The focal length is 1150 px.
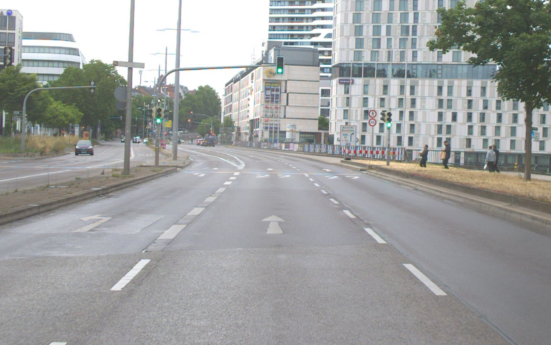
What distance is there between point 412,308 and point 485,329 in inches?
47.7

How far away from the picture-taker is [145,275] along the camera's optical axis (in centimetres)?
1319

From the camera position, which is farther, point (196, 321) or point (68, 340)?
point (196, 321)

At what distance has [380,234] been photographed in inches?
769

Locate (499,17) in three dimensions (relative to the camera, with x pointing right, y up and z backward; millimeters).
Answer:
(8216, 5638, -42133)

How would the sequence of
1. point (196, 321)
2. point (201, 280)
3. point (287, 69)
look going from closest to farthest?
point (196, 321) → point (201, 280) → point (287, 69)

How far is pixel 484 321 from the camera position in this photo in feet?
33.3

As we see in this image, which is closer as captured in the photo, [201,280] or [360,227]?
[201,280]

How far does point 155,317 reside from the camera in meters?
10.2

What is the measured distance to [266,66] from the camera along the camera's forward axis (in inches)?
2423

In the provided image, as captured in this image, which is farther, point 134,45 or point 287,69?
point 287,69

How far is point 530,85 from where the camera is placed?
42415mm

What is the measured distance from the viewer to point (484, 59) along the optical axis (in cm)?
4482

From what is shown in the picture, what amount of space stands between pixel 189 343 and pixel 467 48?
36885mm

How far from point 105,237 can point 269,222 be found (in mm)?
4386

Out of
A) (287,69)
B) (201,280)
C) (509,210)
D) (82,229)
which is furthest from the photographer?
(287,69)

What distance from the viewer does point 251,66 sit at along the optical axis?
202 feet

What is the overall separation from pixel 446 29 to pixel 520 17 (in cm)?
322

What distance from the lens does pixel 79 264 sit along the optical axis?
47.1 ft

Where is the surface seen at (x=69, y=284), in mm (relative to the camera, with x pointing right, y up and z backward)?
(-2181, -1177, -12247)

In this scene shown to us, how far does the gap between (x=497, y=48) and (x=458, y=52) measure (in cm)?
227

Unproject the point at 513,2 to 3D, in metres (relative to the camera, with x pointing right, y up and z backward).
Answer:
(8.52, 6.03, -41.10)

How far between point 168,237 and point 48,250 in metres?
2.57
